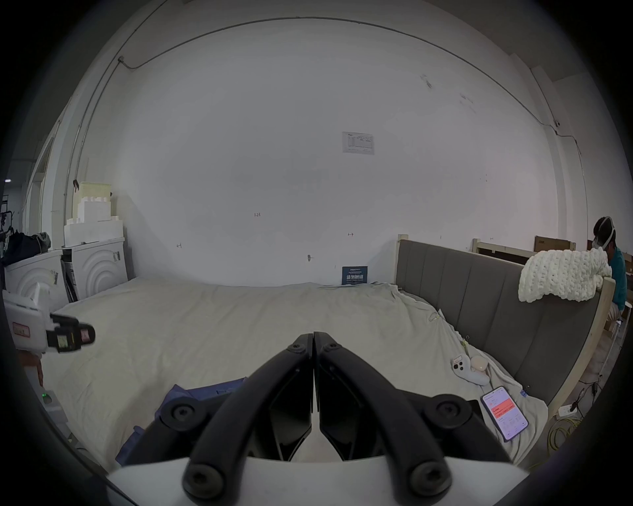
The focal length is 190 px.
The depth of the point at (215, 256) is 1191mm.
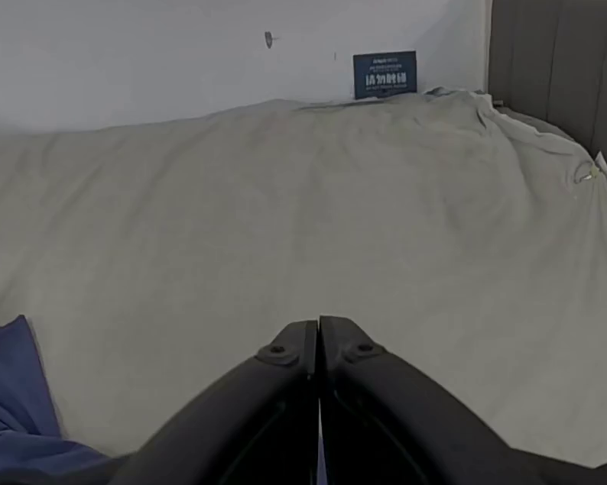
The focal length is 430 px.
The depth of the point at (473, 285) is 481mm.
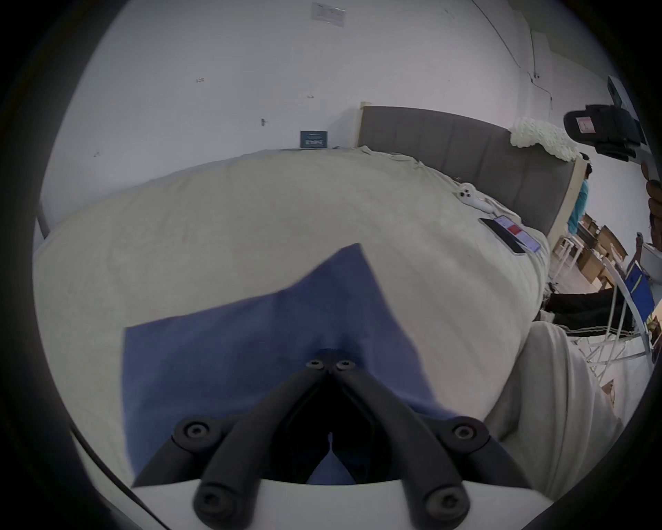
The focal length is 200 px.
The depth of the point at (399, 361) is 148mm.
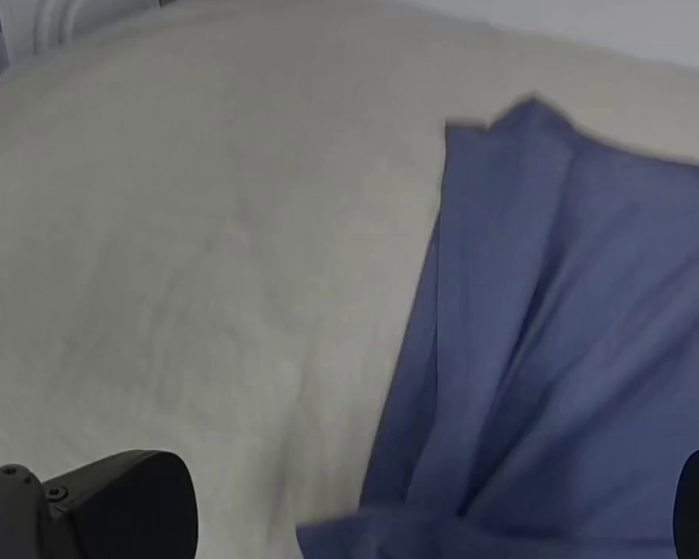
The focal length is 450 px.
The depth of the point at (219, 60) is 621mm.
